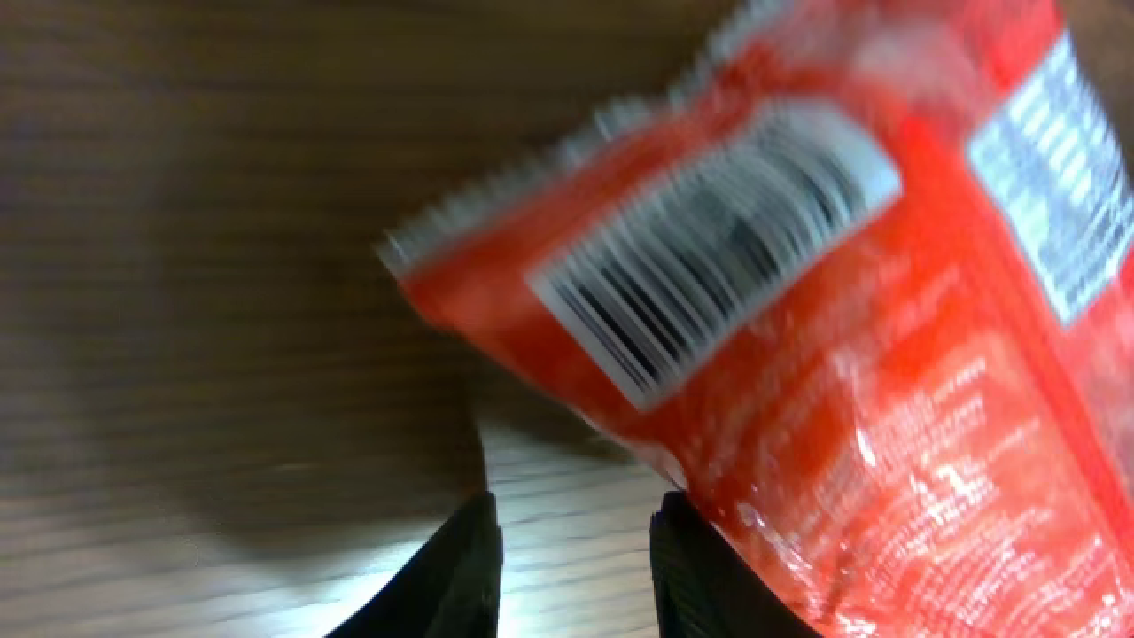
If the red pouch were pushed directly away from the centre of the photo, which way would it move in the image, right or left?
Options: right | left
Answer: right
If the centre marker had to be moved to sit on the red pouch, should the marker go left or right?
Options: left | right
Answer: right
